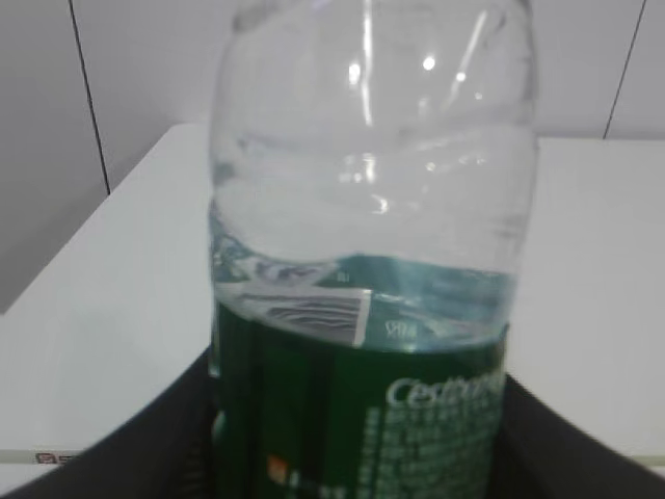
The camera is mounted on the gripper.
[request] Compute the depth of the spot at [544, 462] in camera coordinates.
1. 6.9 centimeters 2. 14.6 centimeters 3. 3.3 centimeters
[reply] 1
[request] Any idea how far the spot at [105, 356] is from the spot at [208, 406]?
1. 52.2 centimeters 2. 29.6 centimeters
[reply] 2
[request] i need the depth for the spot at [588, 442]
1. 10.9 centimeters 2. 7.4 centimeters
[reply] 2
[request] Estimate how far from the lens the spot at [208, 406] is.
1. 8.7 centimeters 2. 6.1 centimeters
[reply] 1
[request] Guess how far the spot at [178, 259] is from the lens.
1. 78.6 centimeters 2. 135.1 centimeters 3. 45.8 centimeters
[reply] 3
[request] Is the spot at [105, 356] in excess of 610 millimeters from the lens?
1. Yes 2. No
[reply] 2
